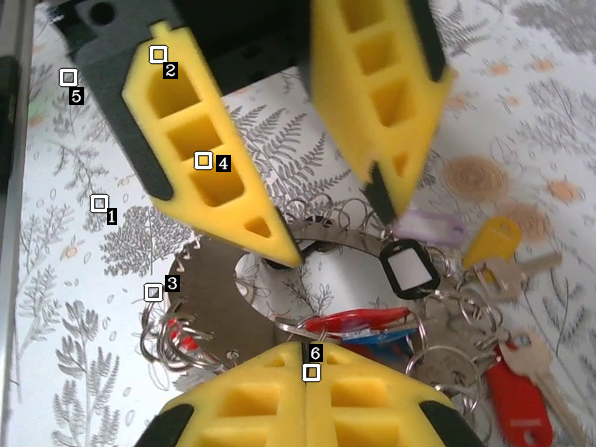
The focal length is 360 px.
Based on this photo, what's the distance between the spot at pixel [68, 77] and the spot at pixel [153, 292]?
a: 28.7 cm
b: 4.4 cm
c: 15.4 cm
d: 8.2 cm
a
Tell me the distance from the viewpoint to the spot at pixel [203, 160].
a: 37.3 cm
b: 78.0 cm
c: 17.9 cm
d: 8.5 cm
d
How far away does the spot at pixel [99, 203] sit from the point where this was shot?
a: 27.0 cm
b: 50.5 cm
a
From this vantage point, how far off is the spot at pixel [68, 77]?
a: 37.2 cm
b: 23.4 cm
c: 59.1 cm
a
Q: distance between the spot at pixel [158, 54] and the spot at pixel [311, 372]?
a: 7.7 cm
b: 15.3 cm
a
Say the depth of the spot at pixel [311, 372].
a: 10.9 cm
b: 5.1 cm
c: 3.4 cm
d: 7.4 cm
d
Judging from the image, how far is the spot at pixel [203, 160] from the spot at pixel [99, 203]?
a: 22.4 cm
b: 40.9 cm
a
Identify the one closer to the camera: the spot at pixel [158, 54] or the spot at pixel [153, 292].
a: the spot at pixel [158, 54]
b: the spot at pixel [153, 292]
a
